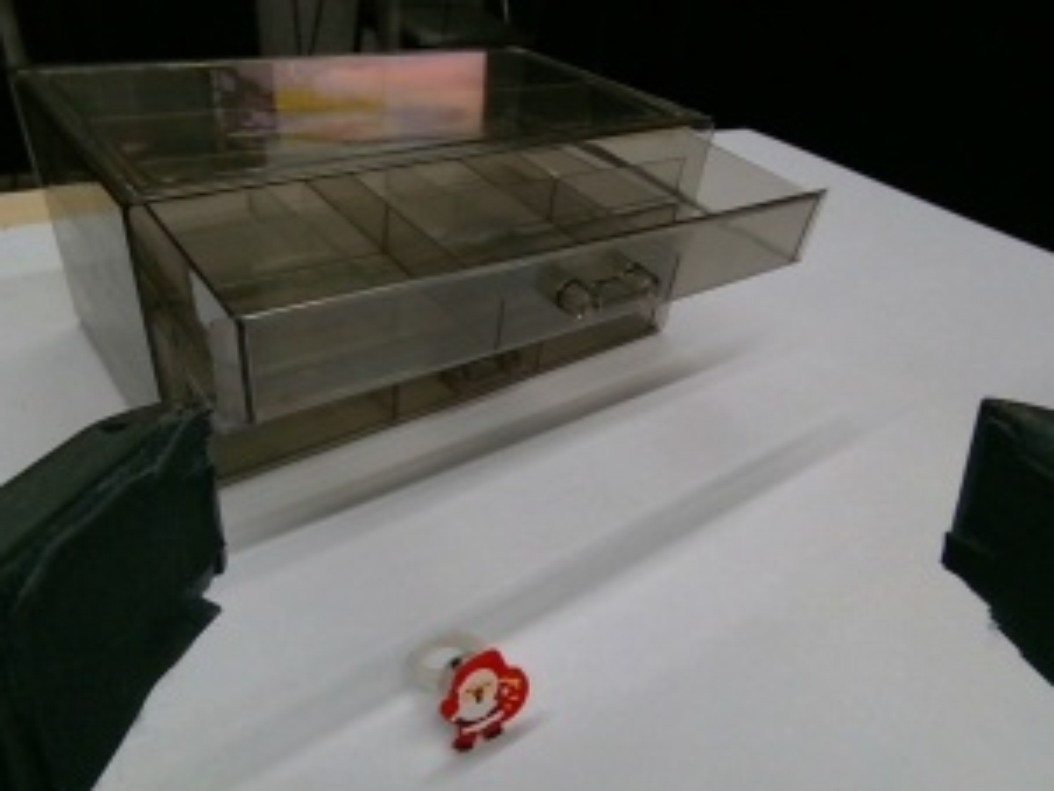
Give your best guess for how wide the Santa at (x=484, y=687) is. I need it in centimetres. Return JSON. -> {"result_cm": 2.3}
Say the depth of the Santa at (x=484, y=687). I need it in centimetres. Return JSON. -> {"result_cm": 19.1}
